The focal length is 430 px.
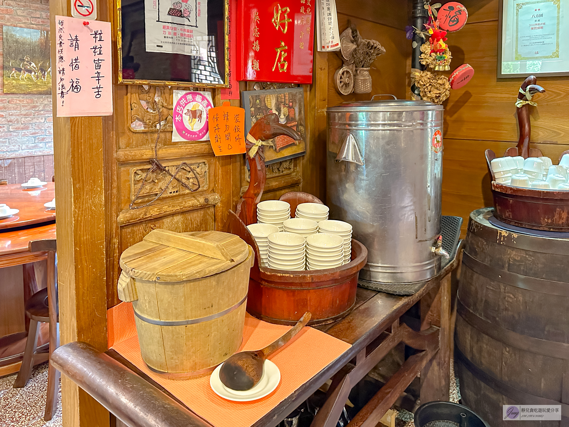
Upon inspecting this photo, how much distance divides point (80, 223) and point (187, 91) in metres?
0.55

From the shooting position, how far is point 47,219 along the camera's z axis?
287 cm

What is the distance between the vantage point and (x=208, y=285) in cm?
106

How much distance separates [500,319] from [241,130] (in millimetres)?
1381

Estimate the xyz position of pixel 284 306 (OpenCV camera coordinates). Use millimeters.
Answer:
(-1, 300, 1396)

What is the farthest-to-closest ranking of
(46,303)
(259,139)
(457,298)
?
(46,303)
(457,298)
(259,139)

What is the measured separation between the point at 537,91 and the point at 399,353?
1.53 metres

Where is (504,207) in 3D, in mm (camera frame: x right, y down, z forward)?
(1022, -26, 2021)

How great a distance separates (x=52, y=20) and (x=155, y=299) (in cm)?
76

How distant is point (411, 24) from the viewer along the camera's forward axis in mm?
2520

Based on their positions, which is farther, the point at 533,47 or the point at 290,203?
the point at 533,47

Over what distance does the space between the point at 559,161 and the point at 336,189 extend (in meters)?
1.35

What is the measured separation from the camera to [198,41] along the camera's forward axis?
56.0 inches

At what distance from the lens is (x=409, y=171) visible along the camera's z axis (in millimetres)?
1640

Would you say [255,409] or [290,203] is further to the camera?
[290,203]

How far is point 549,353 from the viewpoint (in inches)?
69.9

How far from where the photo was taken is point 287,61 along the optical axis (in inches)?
70.1

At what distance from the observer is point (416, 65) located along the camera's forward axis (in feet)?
7.83

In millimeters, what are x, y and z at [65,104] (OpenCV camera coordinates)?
(-556, -276, 1104)

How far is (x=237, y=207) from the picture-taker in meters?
1.65

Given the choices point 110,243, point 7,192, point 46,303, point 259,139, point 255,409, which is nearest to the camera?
point 255,409

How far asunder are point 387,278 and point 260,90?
0.89 m

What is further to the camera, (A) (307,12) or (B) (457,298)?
(B) (457,298)
